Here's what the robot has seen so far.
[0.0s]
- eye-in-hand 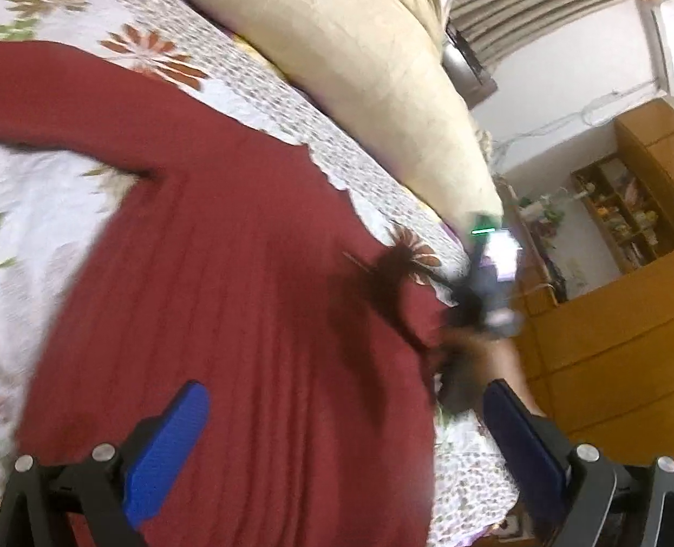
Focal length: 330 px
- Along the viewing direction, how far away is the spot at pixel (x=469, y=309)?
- 29.4 centimeters.
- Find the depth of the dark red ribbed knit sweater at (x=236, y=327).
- 26.2 centimeters.
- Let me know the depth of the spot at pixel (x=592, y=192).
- 212.3 centimeters.
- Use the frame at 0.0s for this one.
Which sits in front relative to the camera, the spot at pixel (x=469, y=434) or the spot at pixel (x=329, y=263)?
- The spot at pixel (x=329, y=263).
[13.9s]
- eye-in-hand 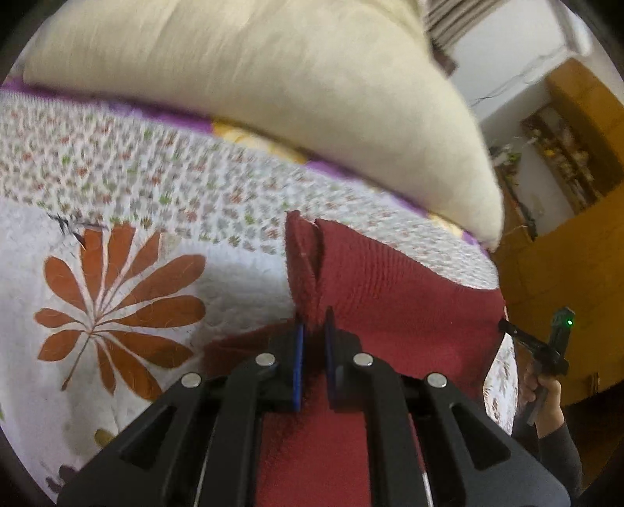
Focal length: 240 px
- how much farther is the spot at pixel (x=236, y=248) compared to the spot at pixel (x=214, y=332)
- 4.8 centimeters.
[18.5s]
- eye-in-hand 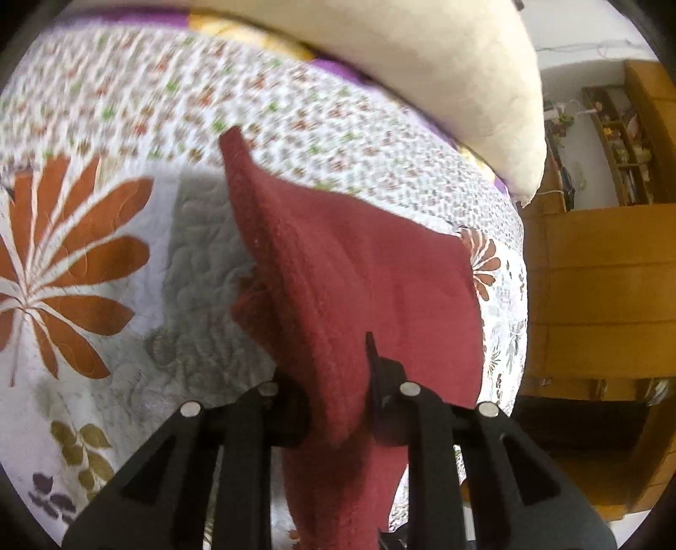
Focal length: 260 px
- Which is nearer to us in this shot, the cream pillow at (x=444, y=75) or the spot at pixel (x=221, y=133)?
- The spot at pixel (x=221, y=133).
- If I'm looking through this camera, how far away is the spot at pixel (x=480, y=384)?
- 40.7 centimeters.
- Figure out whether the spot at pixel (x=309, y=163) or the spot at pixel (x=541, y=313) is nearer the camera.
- The spot at pixel (x=309, y=163).
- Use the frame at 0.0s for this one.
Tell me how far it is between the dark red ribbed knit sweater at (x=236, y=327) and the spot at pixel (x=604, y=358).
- 191.9 centimeters.
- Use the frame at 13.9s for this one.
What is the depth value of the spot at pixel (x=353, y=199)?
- 39.2 centimeters.
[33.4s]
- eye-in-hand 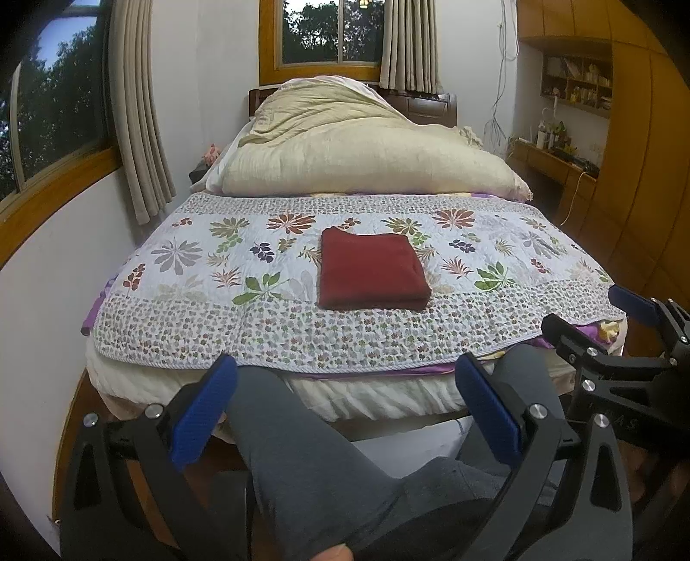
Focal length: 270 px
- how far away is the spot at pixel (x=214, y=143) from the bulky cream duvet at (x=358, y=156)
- 174.1 centimeters.
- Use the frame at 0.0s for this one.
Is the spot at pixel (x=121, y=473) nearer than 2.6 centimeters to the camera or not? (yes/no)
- No.
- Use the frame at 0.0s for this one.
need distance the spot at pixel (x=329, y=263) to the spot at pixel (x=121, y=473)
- 37.4 centimeters.
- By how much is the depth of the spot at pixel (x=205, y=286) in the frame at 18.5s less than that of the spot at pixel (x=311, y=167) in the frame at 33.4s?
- 81.9 centimeters.
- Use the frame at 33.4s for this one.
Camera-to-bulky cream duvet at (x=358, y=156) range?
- 99.1 centimeters.
